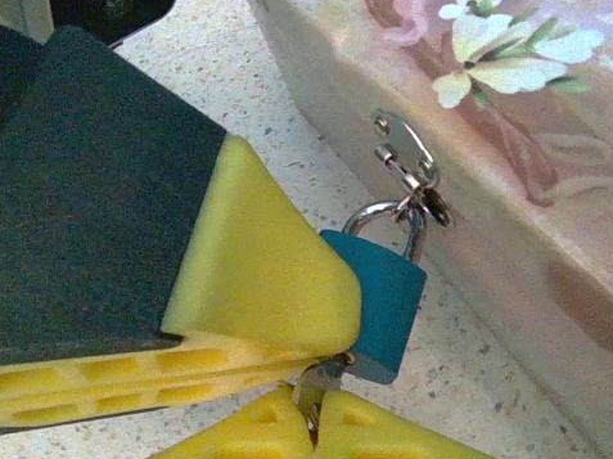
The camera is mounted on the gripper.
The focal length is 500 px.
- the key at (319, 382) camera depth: 9.3 cm
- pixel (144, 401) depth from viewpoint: 9.4 cm
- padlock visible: yes
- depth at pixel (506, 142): 8.9 cm
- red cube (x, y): can't see any red cube
